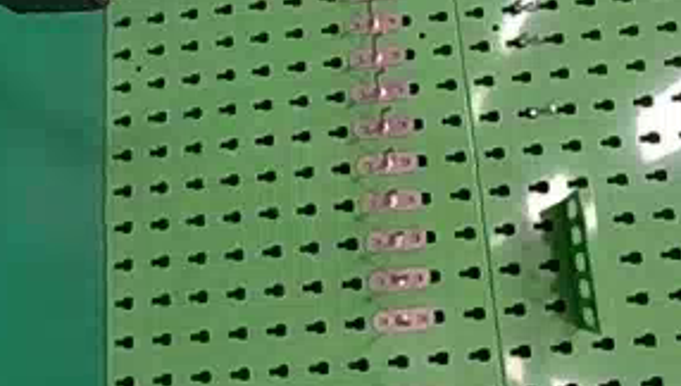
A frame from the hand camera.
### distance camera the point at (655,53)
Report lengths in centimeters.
around 66.3 cm

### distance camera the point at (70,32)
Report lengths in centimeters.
around 67.5 cm

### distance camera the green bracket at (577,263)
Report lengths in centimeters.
around 59.4 cm

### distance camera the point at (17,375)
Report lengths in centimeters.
around 53.2 cm

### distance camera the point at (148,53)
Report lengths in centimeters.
around 74.5 cm

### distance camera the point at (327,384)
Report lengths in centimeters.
around 62.9 cm

